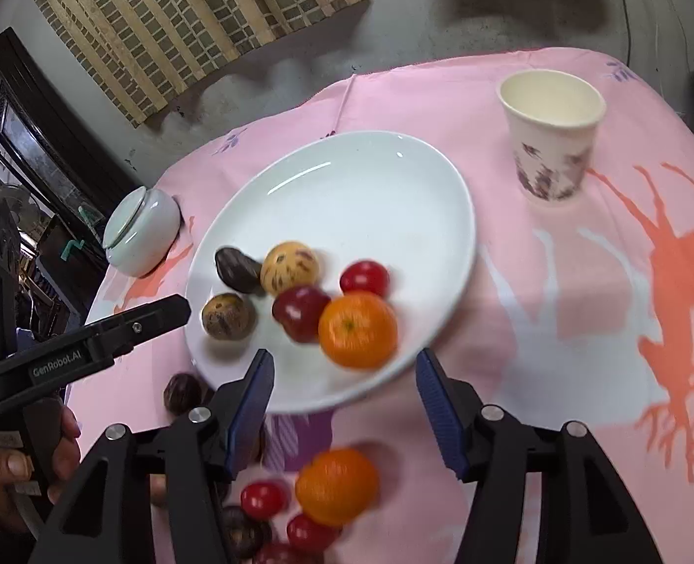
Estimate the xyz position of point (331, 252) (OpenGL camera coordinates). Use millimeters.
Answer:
(-12, 24, -246)

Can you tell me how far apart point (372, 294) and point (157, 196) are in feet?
1.18

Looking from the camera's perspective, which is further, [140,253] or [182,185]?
[182,185]

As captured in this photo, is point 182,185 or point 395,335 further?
point 182,185

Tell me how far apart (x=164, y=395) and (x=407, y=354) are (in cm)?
22.6

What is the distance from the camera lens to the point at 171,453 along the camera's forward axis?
0.06 meters

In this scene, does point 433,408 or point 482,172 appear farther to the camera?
point 482,172

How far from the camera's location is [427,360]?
10.6cm

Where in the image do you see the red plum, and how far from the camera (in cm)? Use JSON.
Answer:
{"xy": [300, 312], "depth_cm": 18.4}

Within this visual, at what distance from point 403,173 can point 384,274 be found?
4.01 inches

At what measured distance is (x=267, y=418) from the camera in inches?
7.80

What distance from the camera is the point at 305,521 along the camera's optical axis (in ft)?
0.43

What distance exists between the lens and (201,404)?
0.755 feet

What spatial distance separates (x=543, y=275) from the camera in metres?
0.16

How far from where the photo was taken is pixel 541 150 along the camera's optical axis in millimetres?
142

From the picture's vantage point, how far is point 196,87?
0.78 m

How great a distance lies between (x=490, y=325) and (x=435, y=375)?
92mm

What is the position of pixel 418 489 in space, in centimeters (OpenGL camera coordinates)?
(4.1, -11.8, -14.0)

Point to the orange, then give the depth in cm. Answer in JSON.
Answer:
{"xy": [358, 330], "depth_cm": 16.3}
